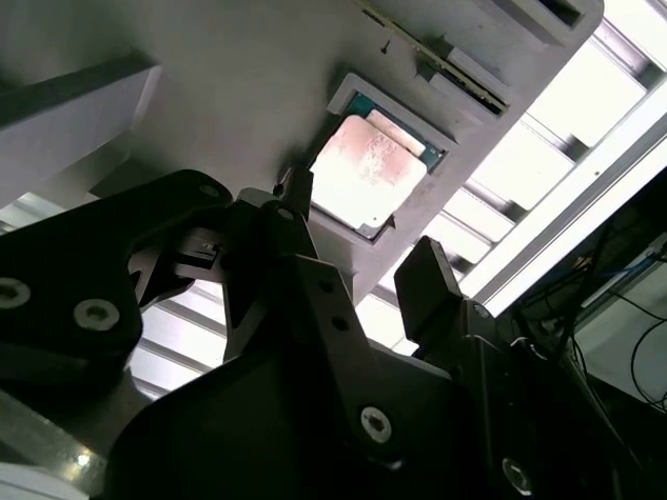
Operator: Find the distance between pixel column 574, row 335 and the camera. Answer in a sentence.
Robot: The camera depth at pixel column 574, row 335 is 118.4 cm.
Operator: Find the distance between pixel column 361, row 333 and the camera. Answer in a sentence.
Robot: The camera depth at pixel column 361, row 333 is 8.3 cm.
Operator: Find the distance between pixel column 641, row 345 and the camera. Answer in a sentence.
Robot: The camera depth at pixel column 641, row 345 is 120.9 cm.
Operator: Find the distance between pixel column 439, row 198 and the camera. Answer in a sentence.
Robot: The camera depth at pixel column 439, row 198 is 20.4 cm.
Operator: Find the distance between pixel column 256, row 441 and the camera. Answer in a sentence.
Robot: The camera depth at pixel column 256, row 441 is 6.2 cm.
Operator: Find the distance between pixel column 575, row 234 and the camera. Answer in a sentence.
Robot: The camera depth at pixel column 575, row 234 is 22.0 cm.
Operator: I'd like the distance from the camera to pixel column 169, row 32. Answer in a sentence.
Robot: Along the camera's viewing axis, pixel column 169, row 32 is 16.8 cm out.
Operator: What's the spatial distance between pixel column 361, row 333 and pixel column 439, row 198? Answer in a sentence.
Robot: Pixel column 361, row 333 and pixel column 439, row 198 are 13.6 cm apart.
